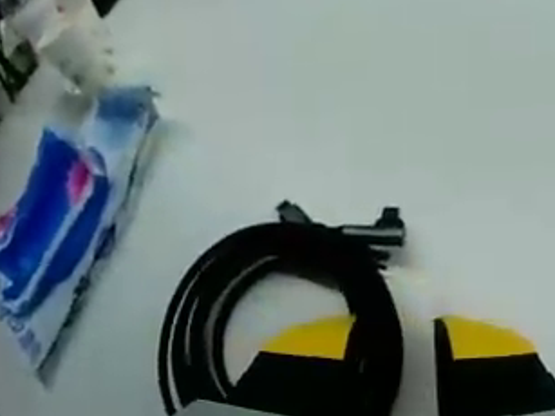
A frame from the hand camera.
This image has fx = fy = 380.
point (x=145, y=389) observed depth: 178mm
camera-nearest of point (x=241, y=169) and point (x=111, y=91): point (x=241, y=169)
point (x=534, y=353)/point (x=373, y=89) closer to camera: point (x=534, y=353)
